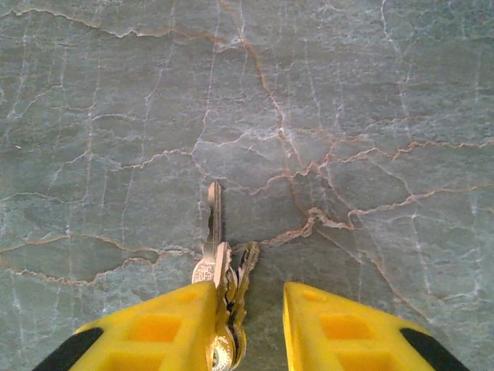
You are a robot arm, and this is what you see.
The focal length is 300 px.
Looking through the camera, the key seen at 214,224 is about 10 cm away.
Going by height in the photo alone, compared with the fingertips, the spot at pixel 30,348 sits lower.
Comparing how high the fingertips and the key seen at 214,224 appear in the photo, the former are lower.
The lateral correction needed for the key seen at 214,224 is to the left.
